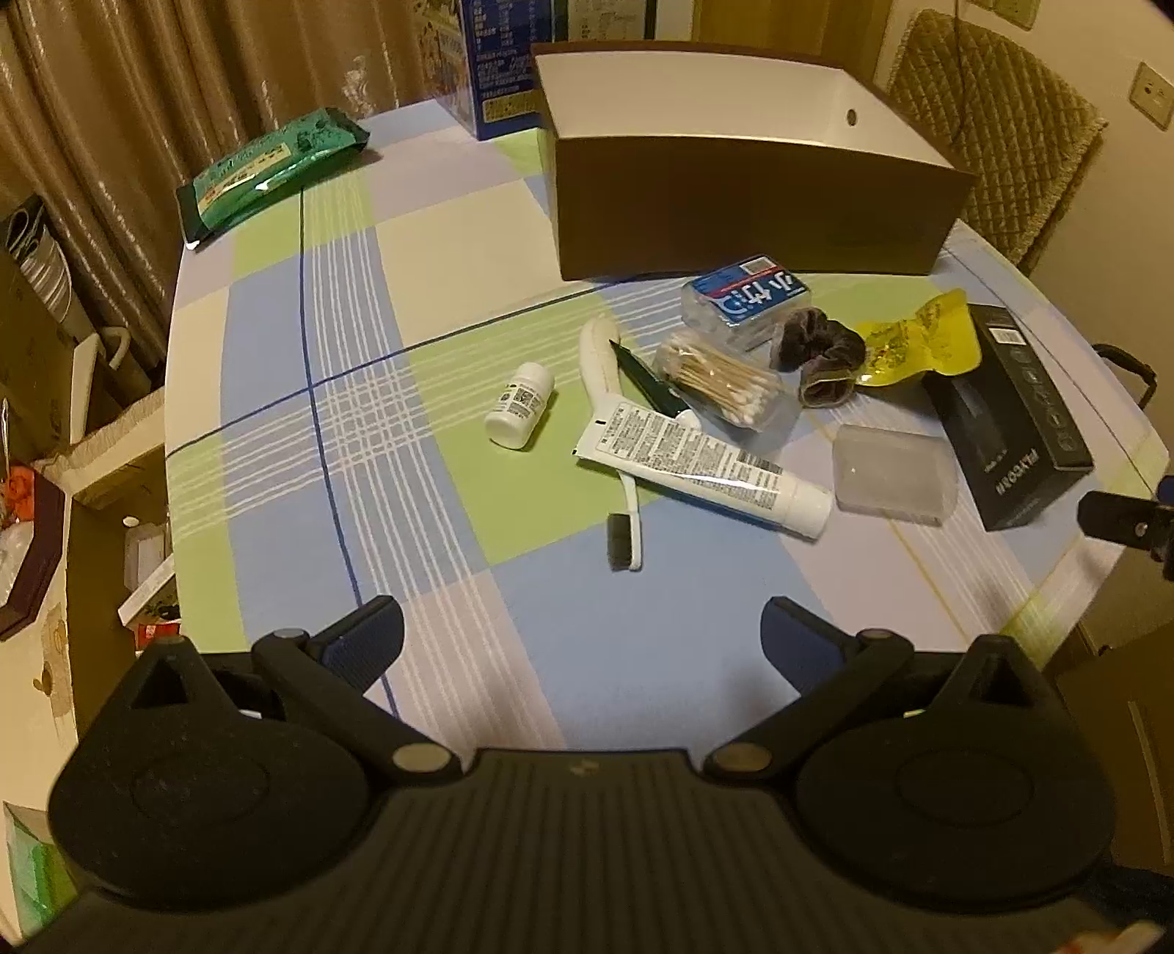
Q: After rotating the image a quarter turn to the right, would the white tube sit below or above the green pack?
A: below
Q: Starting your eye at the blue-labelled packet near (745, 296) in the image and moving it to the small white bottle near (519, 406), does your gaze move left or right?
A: left
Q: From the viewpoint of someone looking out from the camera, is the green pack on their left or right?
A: left
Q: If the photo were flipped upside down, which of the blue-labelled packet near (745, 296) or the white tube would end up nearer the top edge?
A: the white tube
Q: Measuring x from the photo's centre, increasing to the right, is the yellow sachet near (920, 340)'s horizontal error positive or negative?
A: positive
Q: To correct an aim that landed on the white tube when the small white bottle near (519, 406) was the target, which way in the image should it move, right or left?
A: left
